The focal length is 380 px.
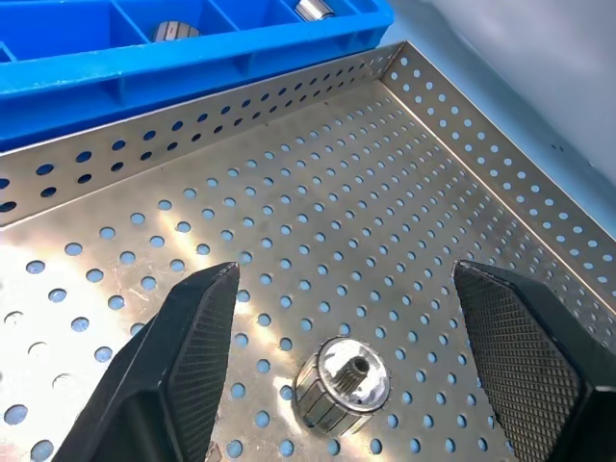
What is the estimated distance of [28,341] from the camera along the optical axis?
0.144m

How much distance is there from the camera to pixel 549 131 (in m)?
0.423

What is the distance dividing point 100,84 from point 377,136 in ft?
0.707

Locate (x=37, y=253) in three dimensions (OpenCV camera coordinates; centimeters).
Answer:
(-11.5, 0.9, 16.2)

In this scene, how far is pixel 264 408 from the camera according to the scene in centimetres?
16.7

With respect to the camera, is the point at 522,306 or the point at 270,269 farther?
the point at 270,269

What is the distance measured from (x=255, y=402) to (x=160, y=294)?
0.065 metres

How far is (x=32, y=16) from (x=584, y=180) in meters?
0.482

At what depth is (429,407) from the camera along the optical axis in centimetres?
20.3

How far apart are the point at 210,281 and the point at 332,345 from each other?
0.092m

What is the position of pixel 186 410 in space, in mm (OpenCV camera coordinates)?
(-20, 30, 64)

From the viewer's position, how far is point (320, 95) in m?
0.291

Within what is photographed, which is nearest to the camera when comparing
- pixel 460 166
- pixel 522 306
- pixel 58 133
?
pixel 522 306

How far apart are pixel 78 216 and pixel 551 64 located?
1.558 ft

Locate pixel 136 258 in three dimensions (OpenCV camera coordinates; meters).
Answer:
(-0.079, 0.012, 0.179)

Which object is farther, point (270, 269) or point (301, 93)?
point (301, 93)

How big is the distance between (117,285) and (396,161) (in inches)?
8.80

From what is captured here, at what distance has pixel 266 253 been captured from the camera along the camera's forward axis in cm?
21.1

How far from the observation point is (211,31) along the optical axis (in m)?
0.240

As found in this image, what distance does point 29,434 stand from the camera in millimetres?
130

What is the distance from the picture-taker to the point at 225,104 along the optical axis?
209 mm

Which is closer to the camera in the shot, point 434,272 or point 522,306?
point 522,306

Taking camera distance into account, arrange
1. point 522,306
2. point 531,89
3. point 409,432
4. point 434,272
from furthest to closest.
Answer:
point 531,89 > point 434,272 > point 409,432 > point 522,306
